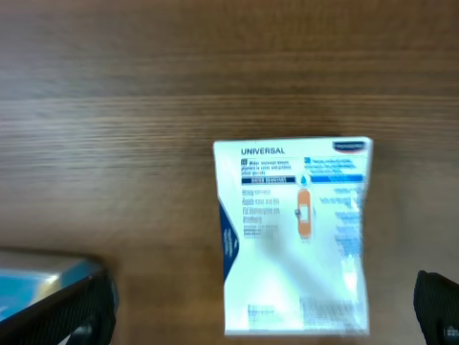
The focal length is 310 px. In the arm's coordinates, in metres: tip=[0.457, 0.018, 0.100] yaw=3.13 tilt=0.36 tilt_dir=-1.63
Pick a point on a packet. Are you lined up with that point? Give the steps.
Packet: at (292, 181)
Spot straight below the gripper: (271, 229)
Error right in the picture ~ 0.011 m
Error up in the picture ~ 0.025 m
Picture right, in the arm's axes = (cos(yaw), sin(yaw)) = (cos(3.13), sin(3.13)) = (-1.000, 0.012)
Picture up, in the arm's axes = (-sin(yaw), cos(yaw)) = (-0.012, -1.000)
Move = error right * picture right + error up * picture up = 0.011 * (-1.000, 0.012) + 0.025 * (-0.012, -1.000) = (-0.011, -0.025) m
Goal = tip + move = (0.457, 0.018) + (-0.011, -0.025) = (0.446, -0.007) m
Distance to move = sqrt((-0.011)**2 + (-0.025)**2) = 0.027 m
Lined up (within 0.02 m)? 0.027 >= 0.02, so no
